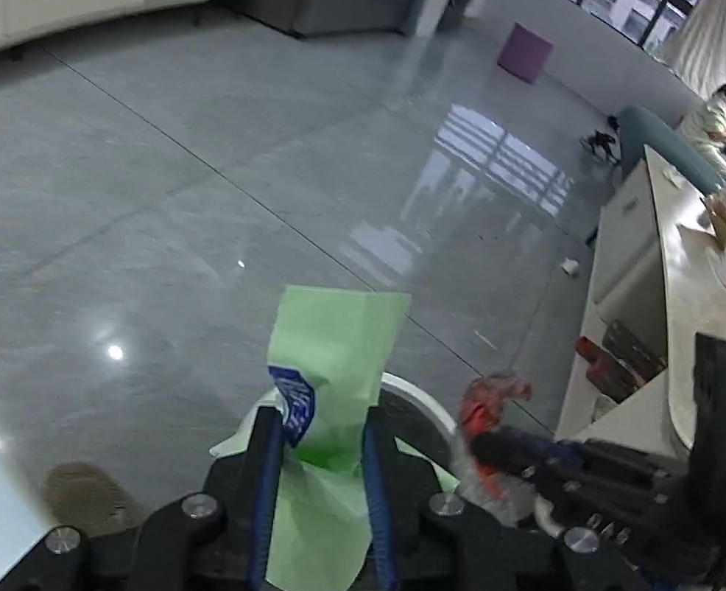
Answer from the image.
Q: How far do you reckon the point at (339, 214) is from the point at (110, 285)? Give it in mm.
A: Approx. 556 millimeters
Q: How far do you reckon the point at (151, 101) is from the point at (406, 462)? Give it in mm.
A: Approx. 1342 millimeters
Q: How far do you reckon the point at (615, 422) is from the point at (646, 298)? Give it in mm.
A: Approx. 419 millimeters
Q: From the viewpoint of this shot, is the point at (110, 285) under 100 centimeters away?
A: Yep
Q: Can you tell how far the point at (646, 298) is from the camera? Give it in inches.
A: Approx. 33.7 inches
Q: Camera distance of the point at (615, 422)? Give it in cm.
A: Approx. 57.2 centimeters
